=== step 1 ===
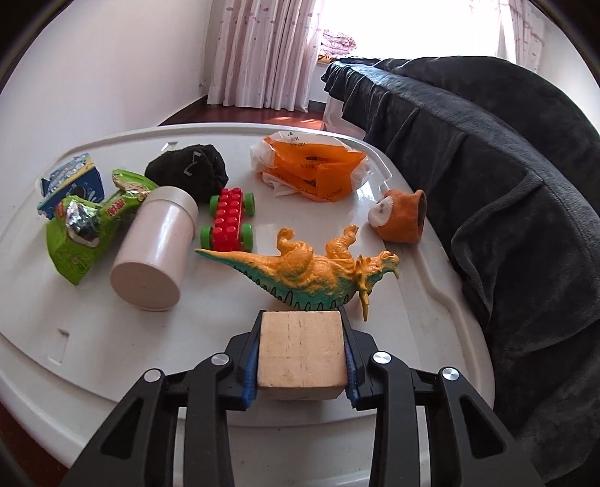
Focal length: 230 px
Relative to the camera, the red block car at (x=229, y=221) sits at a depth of 158 millimeters.
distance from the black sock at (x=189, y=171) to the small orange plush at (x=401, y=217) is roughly 181 millimeters
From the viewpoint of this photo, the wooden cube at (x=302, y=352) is 87 millimeters away.
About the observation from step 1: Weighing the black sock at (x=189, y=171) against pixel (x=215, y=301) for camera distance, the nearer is pixel (x=215, y=301).
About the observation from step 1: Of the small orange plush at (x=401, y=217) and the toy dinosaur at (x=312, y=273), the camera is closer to the toy dinosaur.
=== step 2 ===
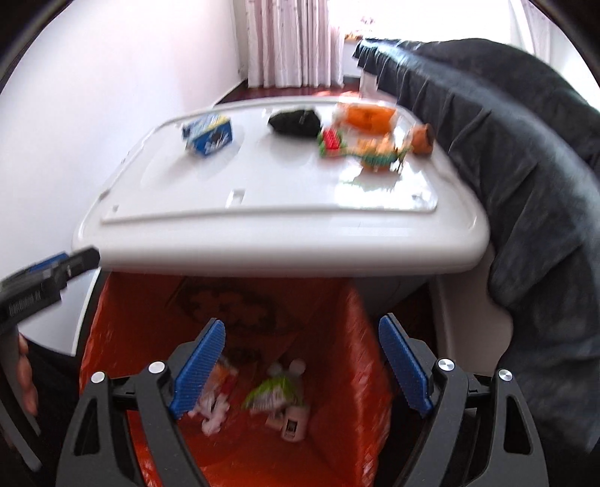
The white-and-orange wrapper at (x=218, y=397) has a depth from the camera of 399 millimeters.
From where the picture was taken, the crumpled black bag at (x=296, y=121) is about 320 millimeters away.
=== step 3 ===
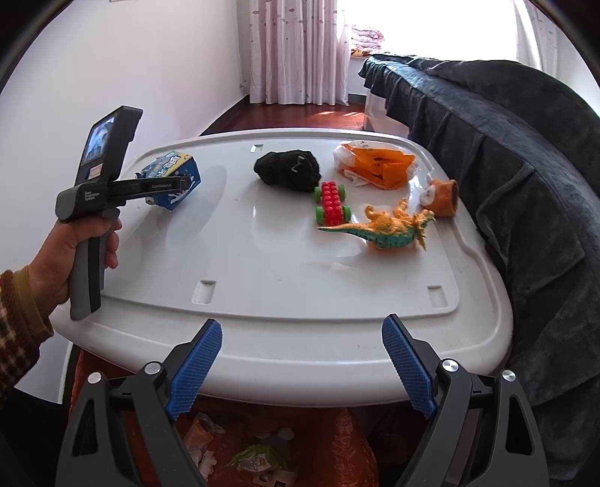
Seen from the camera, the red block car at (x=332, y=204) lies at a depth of 256 millimeters.
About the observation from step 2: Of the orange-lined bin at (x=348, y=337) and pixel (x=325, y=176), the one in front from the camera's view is the orange-lined bin at (x=348, y=337).
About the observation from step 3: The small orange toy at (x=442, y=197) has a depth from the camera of 237 millimeters.
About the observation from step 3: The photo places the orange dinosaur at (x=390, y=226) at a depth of 206 millimeters.
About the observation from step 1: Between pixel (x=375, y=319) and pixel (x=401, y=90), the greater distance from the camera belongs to pixel (x=401, y=90).
